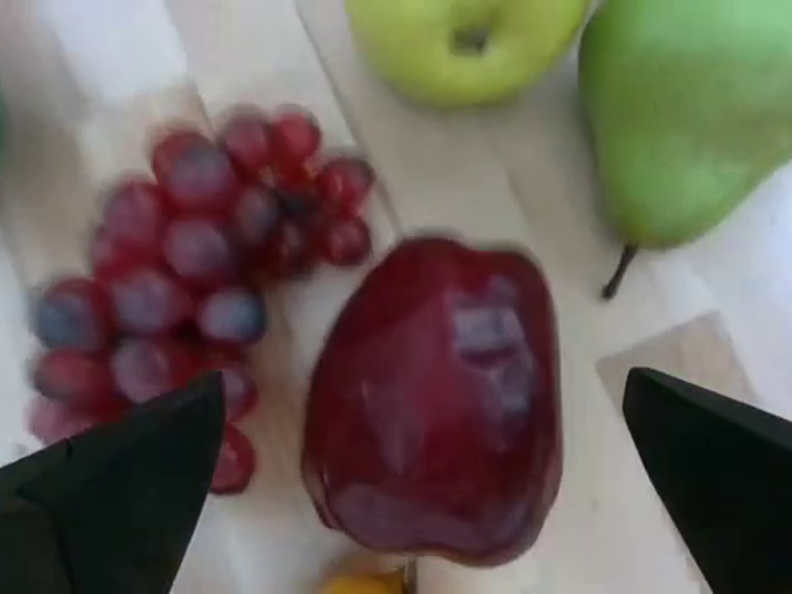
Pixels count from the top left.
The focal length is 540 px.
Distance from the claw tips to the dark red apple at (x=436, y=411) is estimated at 7mm.
